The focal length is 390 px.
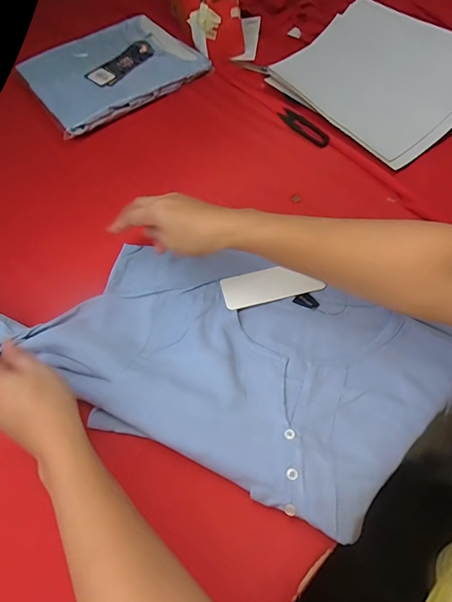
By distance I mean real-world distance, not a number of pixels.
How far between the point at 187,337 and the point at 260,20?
62.8 centimetres

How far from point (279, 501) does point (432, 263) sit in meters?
0.247

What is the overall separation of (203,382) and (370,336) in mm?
195

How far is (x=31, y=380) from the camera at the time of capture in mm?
340

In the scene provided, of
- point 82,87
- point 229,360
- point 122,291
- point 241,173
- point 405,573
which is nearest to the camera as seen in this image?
point 229,360

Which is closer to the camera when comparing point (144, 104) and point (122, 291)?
point (122, 291)

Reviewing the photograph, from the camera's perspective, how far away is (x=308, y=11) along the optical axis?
716 mm

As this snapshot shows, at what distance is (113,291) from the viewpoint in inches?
18.66

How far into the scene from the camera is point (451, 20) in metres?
0.579

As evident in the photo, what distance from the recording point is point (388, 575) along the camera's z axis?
0.795 meters

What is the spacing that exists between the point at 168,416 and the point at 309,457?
0.460 feet

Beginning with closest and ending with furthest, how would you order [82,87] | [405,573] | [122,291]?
[122,291], [82,87], [405,573]

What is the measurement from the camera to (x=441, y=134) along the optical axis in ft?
1.796

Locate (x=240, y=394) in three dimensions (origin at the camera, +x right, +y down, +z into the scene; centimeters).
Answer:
(1.5, 9.7, 40.6)

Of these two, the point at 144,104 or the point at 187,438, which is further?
the point at 144,104

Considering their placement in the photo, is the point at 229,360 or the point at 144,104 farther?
the point at 144,104

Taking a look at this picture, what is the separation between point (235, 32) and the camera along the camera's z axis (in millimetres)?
661

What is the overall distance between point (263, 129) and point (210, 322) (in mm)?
337

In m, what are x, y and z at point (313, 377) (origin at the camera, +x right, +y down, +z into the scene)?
(0.094, 0.083, 0.419)

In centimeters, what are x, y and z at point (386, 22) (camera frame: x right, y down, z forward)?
(25.8, -44.9, 62.9)

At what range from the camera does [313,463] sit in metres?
0.367

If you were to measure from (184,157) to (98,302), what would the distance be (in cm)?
26.7

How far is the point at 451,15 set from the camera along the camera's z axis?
0.582 metres
